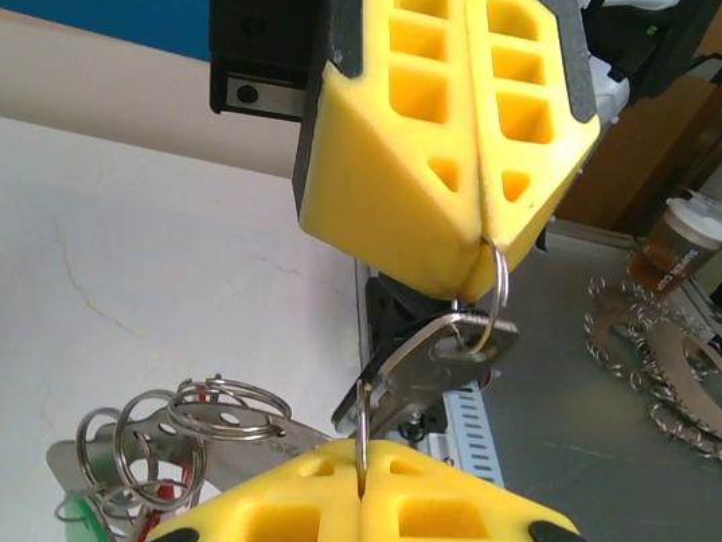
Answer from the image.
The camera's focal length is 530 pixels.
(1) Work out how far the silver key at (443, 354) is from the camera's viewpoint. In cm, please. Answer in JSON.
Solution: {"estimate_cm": 9.2}
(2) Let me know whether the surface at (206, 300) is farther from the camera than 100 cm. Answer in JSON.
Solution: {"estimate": false}
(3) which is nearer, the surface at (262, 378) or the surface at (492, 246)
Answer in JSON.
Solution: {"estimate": "surface at (492, 246)"}
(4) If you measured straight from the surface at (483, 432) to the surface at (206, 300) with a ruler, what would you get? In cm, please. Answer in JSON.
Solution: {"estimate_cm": 30.7}
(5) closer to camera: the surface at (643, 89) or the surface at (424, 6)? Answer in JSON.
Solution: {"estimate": "surface at (424, 6)"}
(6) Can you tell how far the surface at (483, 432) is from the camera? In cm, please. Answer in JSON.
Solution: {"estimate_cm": 51.7}
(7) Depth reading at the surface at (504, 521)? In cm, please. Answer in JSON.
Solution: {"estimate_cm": 6.5}
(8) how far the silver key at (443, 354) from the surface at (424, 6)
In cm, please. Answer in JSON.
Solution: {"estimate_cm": 6.6}
